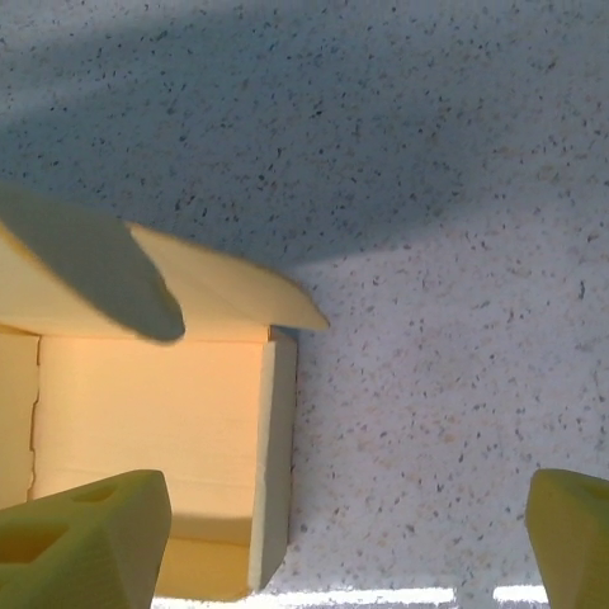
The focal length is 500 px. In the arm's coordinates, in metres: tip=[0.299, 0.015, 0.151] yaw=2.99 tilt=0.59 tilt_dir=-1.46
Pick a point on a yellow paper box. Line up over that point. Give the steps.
Yellow paper box: pixel (127, 349)
Where the gripper would land: (399, 416)
Gap right in the image ≈ -0.141 m
Gap up in the image ≈ 0.033 m
Image right, in the arm's axes = (cos(yaw), sin(yaw)) = (cos(2.99), sin(2.99)) = (-0.989, 0.151)
Image up, in the arm's axes = (-sin(yaw), cos(yaw)) = (-0.151, -0.989)
Move = gap right * image right + gap up * image up = -0.141 * (-0.989, 0.151) + 0.033 * (-0.151, -0.989) = (0.134, -0.054) m
New position = tip + move = (0.299, 0.015) + (0.134, -0.054) = (0.433, -0.039) m
Distance to move = sqrt(0.134^2 + (-0.054)^2) = 0.144 m
Lined up to begin with (within 0.02 m)? 0.144 >= 0.02, so no
